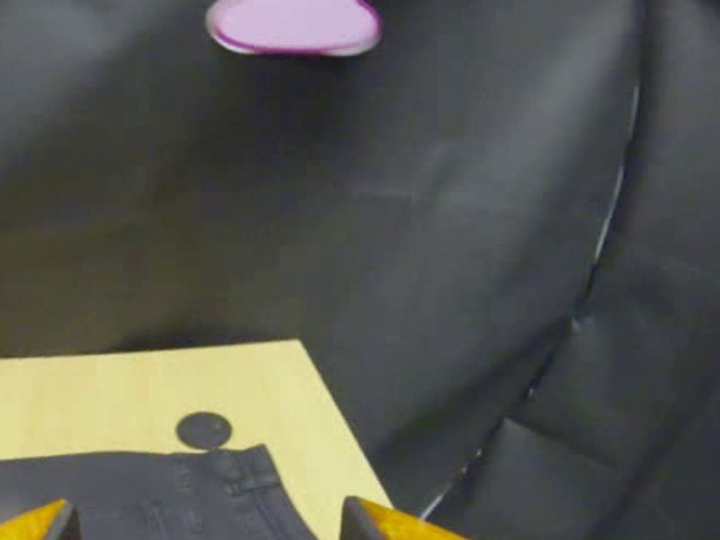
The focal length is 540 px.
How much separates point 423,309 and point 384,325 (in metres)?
0.056

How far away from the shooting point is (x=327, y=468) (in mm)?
431

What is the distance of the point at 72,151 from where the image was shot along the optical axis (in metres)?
0.427

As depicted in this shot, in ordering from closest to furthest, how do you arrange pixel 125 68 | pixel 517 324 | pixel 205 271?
pixel 125 68, pixel 205 271, pixel 517 324

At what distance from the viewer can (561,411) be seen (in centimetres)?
78.7

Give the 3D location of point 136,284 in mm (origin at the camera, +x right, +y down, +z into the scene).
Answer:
(-231, 17, 515)

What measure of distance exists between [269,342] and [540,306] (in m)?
0.391

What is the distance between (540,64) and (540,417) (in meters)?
0.590

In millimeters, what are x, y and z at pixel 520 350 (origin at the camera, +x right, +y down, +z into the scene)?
(244, 128, 757)

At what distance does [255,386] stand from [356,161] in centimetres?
28.8

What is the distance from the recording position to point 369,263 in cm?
61.7

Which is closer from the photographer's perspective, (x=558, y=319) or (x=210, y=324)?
(x=210, y=324)

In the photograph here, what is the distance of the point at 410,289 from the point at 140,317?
0.323 metres

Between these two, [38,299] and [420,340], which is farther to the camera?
[420,340]

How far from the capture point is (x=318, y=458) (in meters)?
0.441

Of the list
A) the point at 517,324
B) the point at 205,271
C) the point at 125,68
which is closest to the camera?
the point at 125,68

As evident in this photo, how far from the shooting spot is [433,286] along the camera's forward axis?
66.1 centimetres

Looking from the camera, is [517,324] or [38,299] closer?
[38,299]

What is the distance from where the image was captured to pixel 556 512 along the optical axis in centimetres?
79.4

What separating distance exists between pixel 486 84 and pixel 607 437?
59.6 centimetres

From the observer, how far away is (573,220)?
2.335 ft

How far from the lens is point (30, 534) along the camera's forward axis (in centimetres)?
9.8

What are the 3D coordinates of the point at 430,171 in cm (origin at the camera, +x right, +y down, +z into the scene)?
(8.6, -12.7, 60.3)
